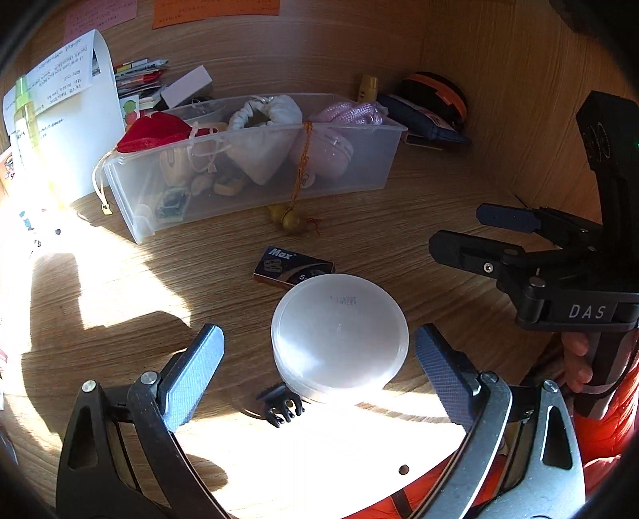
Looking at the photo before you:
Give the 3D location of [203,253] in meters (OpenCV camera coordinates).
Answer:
(-0.087, -0.004, 0.169)

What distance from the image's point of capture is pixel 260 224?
0.641 ft

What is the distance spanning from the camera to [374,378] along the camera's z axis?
0.291 ft

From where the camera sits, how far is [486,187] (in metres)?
0.309

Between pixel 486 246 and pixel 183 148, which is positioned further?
pixel 183 148

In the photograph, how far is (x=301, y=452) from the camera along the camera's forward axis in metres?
0.090

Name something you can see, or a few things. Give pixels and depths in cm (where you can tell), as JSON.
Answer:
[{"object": "clear plastic bin", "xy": [359, 168]}, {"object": "round frosted plastic container", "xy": [340, 333], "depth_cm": 10.2}]

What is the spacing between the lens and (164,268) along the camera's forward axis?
0.155m

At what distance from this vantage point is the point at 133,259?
15.7 cm

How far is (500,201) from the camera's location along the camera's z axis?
28.5 cm

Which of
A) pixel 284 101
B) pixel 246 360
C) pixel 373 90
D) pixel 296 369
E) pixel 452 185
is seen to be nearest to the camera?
pixel 296 369

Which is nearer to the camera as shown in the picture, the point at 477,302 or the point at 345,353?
the point at 345,353

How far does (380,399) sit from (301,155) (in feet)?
0.591

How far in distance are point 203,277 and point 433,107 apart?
1.440ft

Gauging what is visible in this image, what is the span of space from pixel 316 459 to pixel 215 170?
0.194 metres

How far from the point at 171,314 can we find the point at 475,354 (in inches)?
7.81

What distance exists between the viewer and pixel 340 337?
3.97 inches

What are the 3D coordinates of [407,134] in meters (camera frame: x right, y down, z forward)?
(0.150, -0.212, 0.361)
